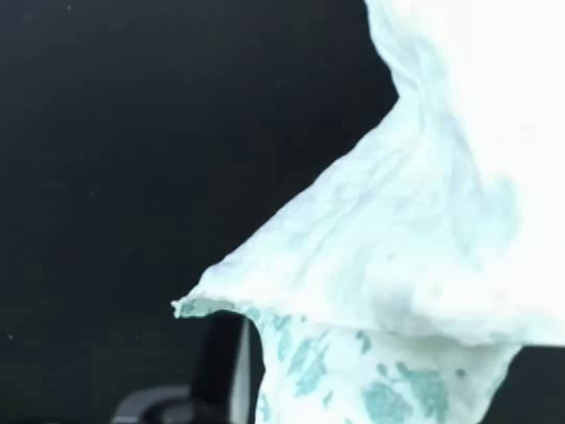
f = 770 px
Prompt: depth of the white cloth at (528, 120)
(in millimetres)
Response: 189 millimetres

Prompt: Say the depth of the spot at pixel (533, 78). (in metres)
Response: 0.193 metres

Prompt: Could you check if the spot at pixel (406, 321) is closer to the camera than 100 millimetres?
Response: no

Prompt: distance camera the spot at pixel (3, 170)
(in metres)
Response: 0.363 metres

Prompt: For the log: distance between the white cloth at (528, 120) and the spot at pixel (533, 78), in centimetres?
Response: 1.2 centimetres

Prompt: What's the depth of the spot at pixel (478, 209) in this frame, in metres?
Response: 0.189 metres

